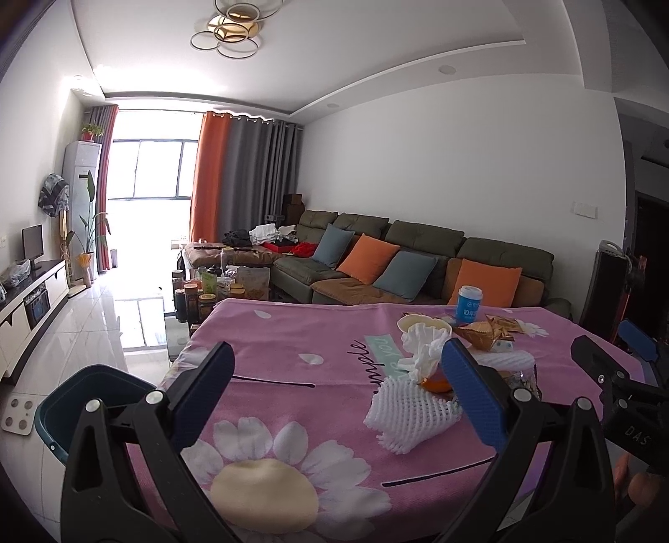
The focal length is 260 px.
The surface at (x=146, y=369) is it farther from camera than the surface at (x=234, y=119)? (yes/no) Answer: no
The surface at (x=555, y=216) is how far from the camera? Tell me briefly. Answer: It's roughly 1.29 m from the lens.
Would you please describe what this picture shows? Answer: It shows a bright living room with a long sofa, curtains by a large window, and a cloth-covered table holding a few items, with black and blue gripper parts in the foreground.
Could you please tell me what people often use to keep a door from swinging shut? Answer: A doorstop
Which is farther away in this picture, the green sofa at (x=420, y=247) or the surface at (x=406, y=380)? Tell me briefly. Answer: The green sofa at (x=420, y=247).
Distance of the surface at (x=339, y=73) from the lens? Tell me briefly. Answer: That's 2.19 m.
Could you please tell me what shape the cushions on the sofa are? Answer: The cushions are roughly square.
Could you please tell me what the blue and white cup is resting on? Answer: It is resting on a table covered with a pink flowered cloth.
